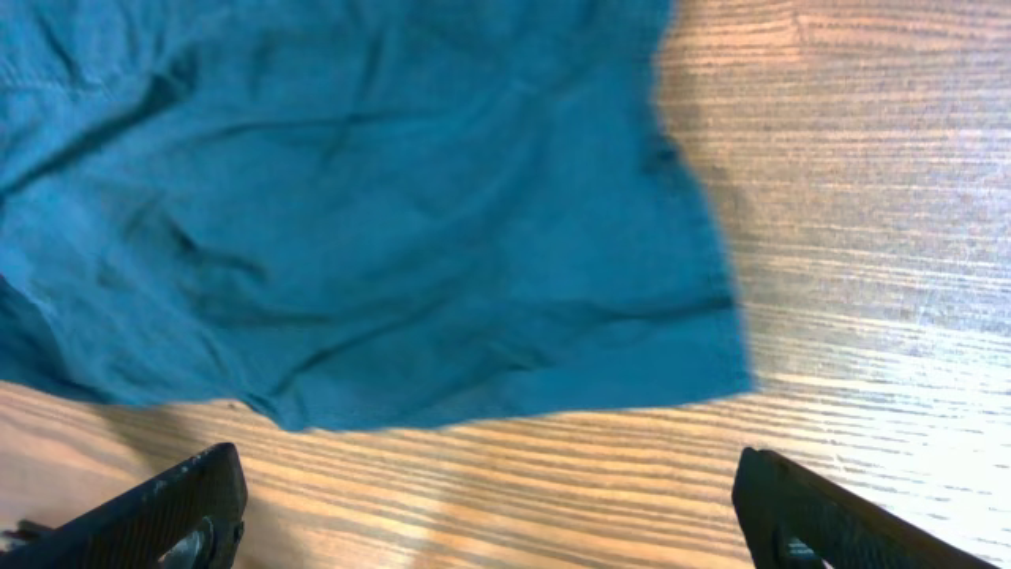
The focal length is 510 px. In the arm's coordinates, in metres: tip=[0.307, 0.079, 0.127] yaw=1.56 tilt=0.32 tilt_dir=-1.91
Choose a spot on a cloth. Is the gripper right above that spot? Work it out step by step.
Cloth: pixel (356, 223)
Spot straight below the gripper: (599, 268)
Offset right in the picture ≈ -0.118 m
Offset up in the picture ≈ 0.011 m
Picture right, in the arm's axes = (cos(yaw), sin(yaw)) = (cos(1.56), sin(1.56)) = (0.011, 1.000)
Picture up, in the arm's axes = (-sin(yaw), cos(yaw)) = (-1.000, 0.011)
Move = offset right × picture right + offset up × picture up = -0.118 × (0.011, 1.000) + 0.011 × (-1.000, 0.011) = (-0.012, -0.118) m
New position = tip + move = (0.307, 0.079) + (-0.012, -0.118) = (0.295, -0.039) m
Length of the move = √((-0.012)² + (-0.118)²) = 0.119 m
Lined up (within 0.02 m)? 0.119 ≥ 0.02, so no
